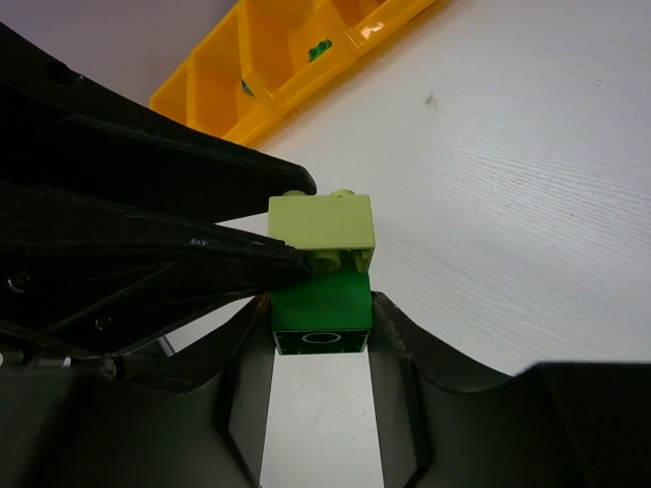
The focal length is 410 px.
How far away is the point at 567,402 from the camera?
32mm

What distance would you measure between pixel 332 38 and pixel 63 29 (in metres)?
0.442

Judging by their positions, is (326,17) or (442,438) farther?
(326,17)

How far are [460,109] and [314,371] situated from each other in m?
0.294

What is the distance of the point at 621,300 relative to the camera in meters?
0.266

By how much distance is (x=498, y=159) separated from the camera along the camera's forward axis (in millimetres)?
342

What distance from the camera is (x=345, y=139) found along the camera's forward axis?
465mm

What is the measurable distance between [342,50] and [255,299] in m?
0.383

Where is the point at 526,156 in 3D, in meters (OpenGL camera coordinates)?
(0.162, 0.070, -0.328)

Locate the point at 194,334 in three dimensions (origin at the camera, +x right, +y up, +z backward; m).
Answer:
(-0.187, -0.129, -0.577)

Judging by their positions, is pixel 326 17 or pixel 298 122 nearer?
pixel 326 17

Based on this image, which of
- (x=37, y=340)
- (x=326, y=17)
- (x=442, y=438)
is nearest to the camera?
(x=442, y=438)

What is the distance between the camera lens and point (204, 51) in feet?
1.944

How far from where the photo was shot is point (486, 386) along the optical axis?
67mm

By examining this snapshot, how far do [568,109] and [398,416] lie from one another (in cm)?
32.1

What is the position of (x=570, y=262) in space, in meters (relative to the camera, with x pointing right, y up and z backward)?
(0.175, -0.013, -0.290)

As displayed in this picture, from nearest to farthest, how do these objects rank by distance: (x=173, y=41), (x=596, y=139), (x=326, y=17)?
(x=596, y=139) → (x=326, y=17) → (x=173, y=41)

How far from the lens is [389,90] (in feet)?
1.435

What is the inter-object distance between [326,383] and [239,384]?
1.113ft

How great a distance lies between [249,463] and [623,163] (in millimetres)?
311

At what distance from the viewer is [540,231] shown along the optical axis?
1.012ft

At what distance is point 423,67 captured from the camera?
41.4 centimetres

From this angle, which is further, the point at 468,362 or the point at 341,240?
the point at 341,240
